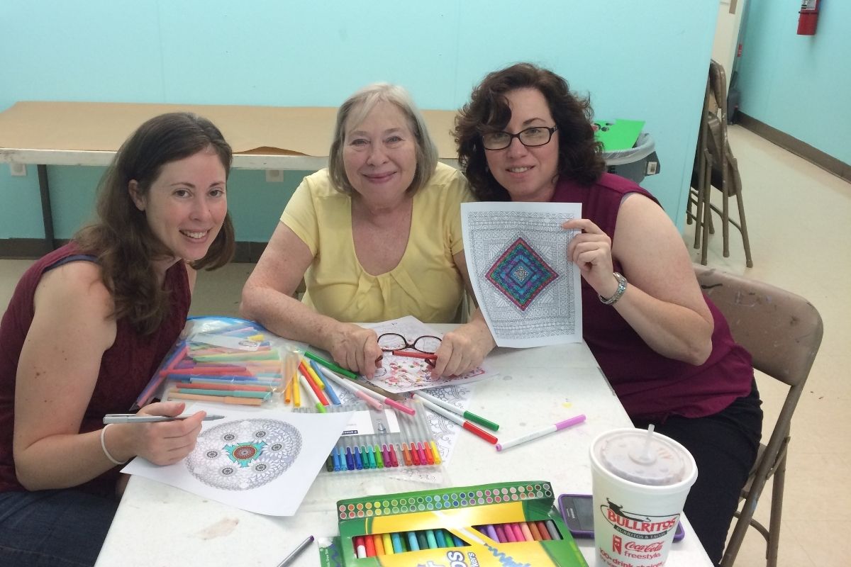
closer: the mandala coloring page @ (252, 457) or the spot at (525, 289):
The mandala coloring page @ (252, 457)
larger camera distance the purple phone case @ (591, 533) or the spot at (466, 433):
The spot at (466, 433)
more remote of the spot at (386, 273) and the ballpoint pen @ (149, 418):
The spot at (386, 273)
